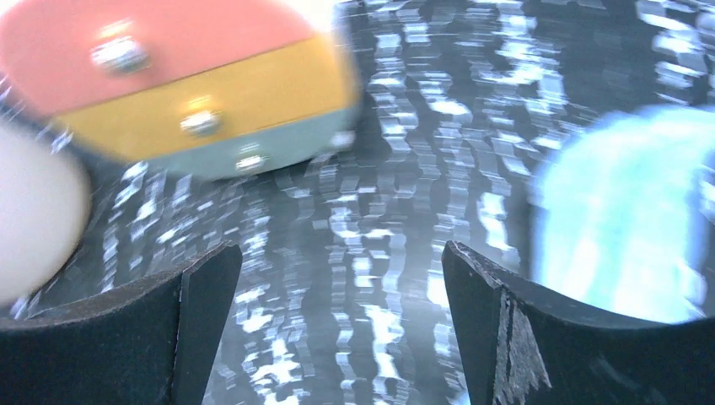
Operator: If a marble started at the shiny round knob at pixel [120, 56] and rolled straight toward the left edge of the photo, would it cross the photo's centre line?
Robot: No
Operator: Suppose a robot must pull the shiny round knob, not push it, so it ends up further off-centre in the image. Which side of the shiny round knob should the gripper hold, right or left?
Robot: Left
